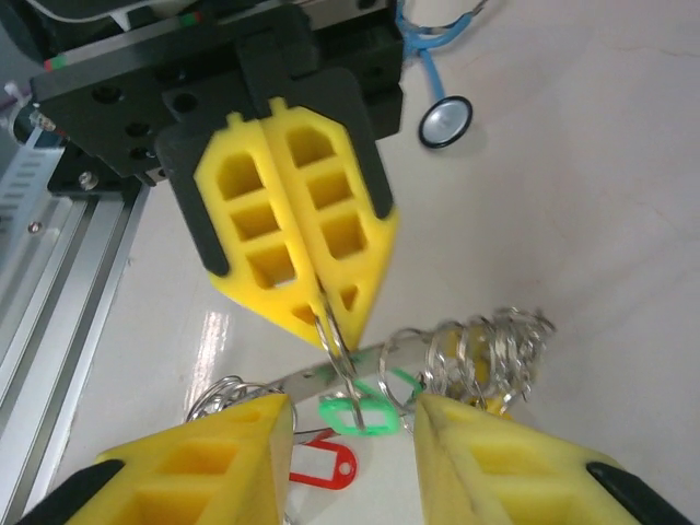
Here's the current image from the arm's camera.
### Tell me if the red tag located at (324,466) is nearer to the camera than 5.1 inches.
No

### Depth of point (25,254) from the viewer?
12.1 inches

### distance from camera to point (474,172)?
12.7 inches

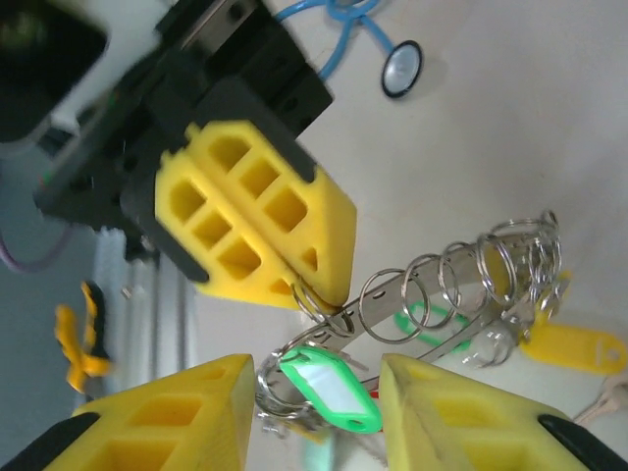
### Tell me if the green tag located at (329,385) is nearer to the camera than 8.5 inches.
Yes

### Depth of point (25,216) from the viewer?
18.5 inches

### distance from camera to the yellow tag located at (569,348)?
7.9 inches

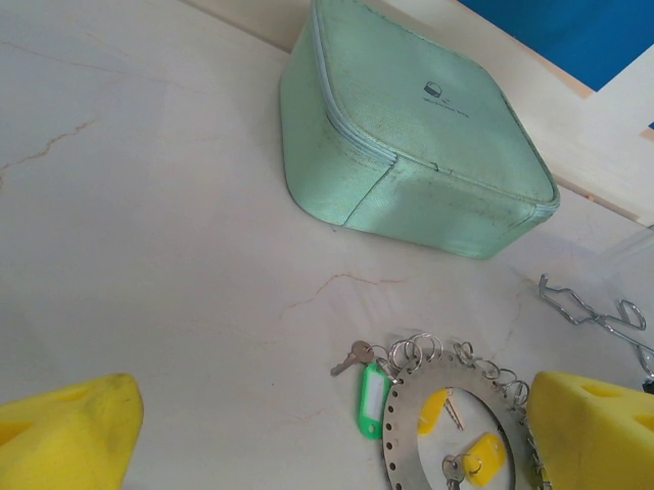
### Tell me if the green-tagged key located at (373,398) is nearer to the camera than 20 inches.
Yes

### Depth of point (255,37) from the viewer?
17.9 inches

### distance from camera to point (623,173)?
26.9 inches

